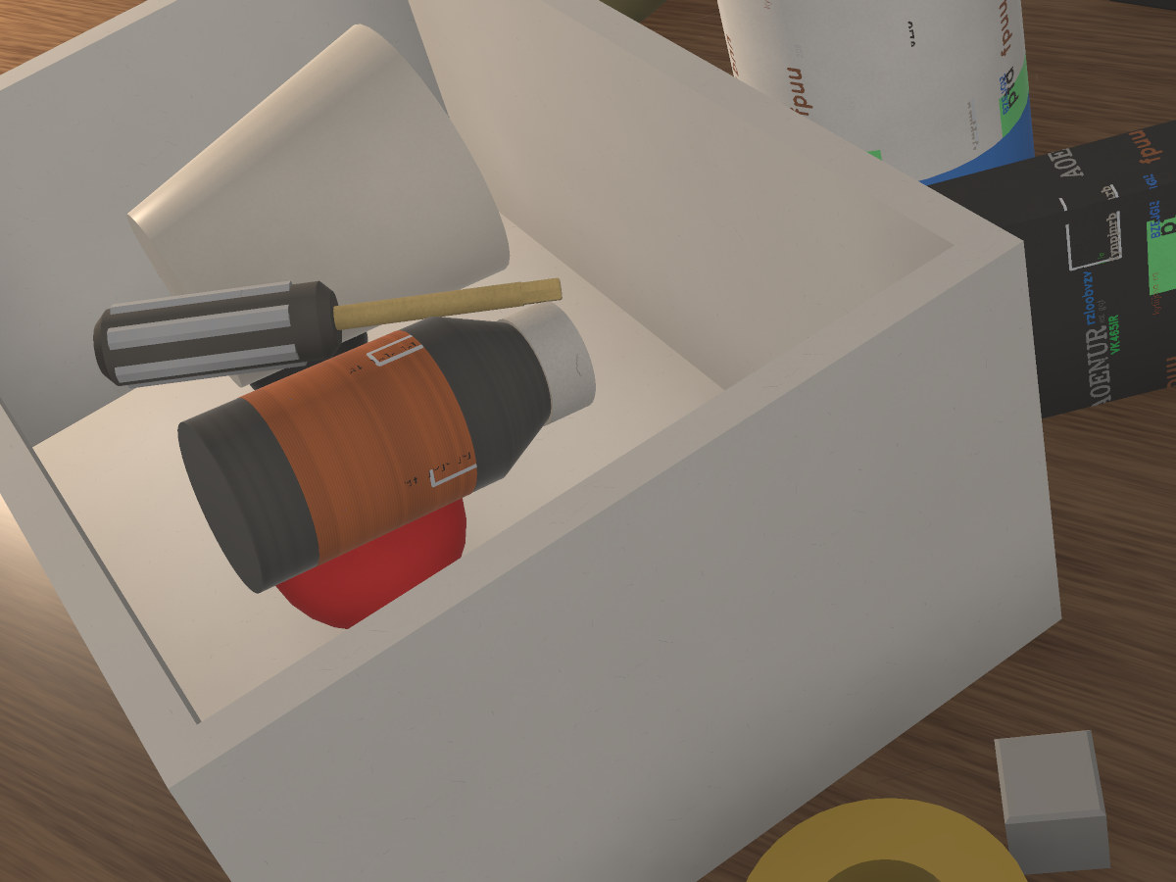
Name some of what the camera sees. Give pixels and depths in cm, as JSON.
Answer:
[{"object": "screwdriver", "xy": [266, 327], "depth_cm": 44.6}, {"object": "block", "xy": [1053, 803], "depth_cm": 37.7}]

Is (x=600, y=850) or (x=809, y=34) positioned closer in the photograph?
(x=600, y=850)

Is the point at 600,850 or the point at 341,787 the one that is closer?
the point at 341,787

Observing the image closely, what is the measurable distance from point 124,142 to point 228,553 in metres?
0.185

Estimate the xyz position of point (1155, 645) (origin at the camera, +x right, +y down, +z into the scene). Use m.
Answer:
(0.138, 0.050, 0.427)

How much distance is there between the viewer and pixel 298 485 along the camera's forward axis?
407 mm

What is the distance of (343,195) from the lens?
484mm

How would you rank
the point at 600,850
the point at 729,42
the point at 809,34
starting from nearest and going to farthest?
the point at 600,850, the point at 809,34, the point at 729,42

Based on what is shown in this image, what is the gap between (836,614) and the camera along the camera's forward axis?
1.278 ft

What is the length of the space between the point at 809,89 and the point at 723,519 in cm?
19.4

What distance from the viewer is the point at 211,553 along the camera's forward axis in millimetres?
533

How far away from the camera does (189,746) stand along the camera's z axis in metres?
0.316

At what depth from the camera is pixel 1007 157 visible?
20.88 inches

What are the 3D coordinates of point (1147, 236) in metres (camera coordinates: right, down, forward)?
(0.144, -0.053, 0.453)

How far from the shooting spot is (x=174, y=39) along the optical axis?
55.2cm

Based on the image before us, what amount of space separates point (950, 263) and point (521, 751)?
13.3 cm

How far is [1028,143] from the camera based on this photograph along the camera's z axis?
542mm

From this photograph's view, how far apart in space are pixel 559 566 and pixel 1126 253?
7.96 inches
